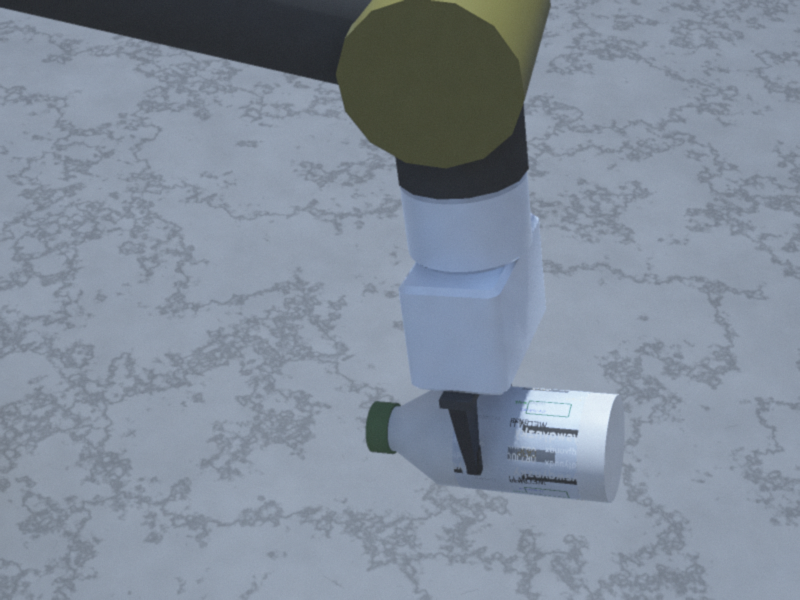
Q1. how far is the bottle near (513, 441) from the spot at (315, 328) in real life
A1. 41.4 centimetres

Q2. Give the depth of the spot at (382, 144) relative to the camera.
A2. 62.0 centimetres

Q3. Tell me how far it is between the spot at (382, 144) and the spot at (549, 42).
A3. 91.7 centimetres

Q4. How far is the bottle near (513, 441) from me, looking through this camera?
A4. 70.7 centimetres

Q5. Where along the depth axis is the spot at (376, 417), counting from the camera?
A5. 75.1 centimetres

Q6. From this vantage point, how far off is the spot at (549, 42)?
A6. 149.2 centimetres

